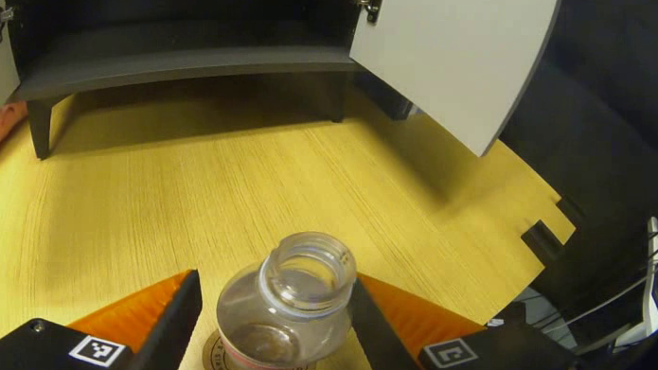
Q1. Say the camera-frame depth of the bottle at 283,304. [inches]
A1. 4.1 in.

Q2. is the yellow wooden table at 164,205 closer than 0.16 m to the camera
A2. No.

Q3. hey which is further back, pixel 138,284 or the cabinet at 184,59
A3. The cabinet at 184,59.

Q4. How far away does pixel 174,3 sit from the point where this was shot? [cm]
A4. 37.7 cm.

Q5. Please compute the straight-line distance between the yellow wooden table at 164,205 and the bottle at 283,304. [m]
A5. 0.222 m.

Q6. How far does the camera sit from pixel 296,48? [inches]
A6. 13.7 in.

